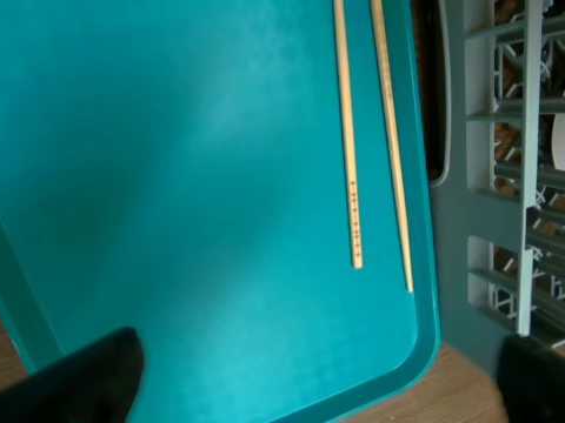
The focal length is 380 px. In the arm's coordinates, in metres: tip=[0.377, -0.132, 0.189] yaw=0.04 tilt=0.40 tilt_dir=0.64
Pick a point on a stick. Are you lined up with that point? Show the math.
Stick: at (379, 24)
Spot straight below the gripper: (229, 199)
Error right in the image ≈ 0.107 m
Error up in the image ≈ 0.124 m
Image right, in the arm's axes = (cos(yaw), sin(yaw)) = (cos(0.04), sin(0.04)) = (0.999, 0.040)
Image up, in the arm's axes = (-sin(yaw), cos(yaw)) = (-0.040, 0.999)
Move = error right × image right + error up × image up = 0.107 × (0.999, 0.040) + 0.124 × (-0.040, 0.999) = (0.102, 0.128) m
Goal = tip + move = (0.377, -0.132) + (0.102, 0.128) = (0.479, -0.004) m
Distance to move = √(0.102² + 0.128²) = 0.164 m
Lined up (within 0.02 m)? 0.164 ≥ 0.02, so no
